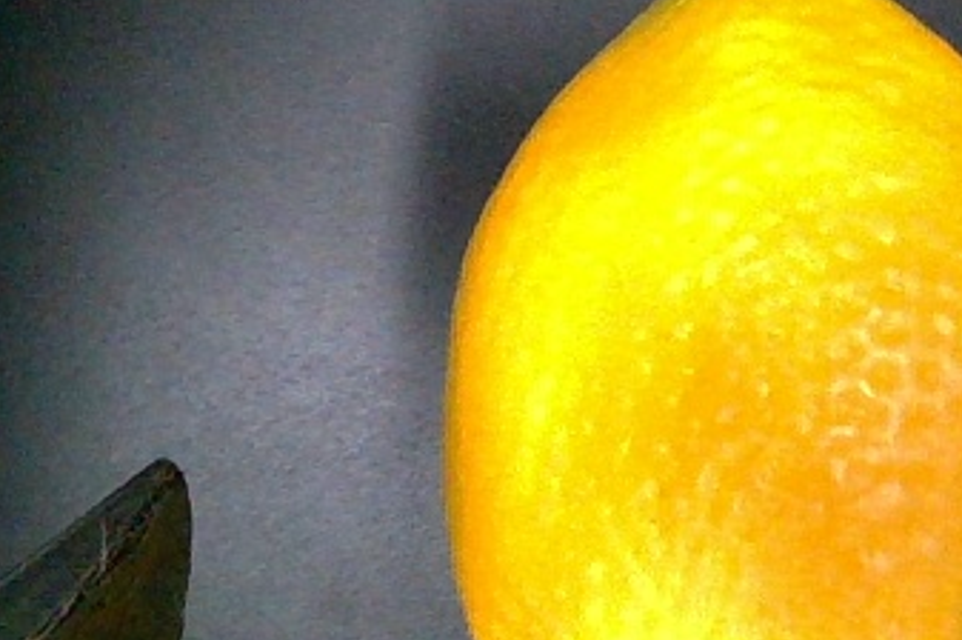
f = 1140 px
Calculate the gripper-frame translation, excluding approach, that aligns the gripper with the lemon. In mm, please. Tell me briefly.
Move 8 mm to the right and 21 mm up.
